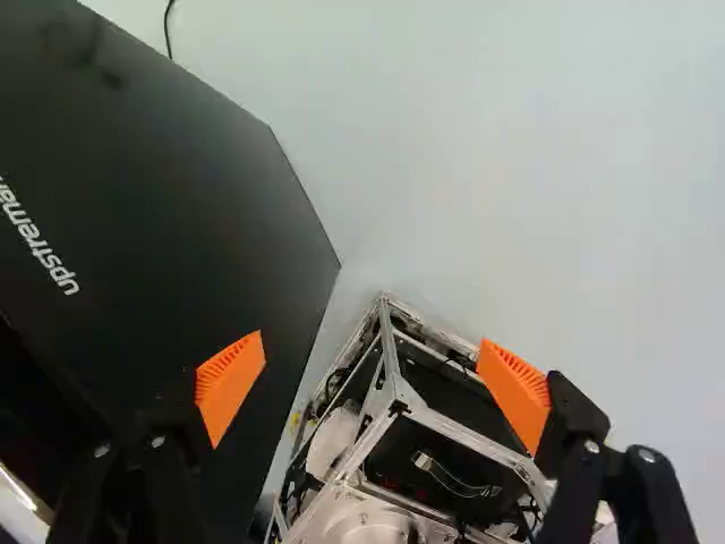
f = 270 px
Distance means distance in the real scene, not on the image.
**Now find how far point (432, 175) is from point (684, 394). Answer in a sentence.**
The distance separating point (684, 394) and point (432, 175) is roughly 1.379 meters.

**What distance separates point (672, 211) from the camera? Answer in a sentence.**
Along the camera's viewing axis, point (672, 211) is 0.893 meters out.

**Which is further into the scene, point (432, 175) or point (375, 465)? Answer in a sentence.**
Of point (432, 175) and point (375, 465), the one sitting further away is point (432, 175).

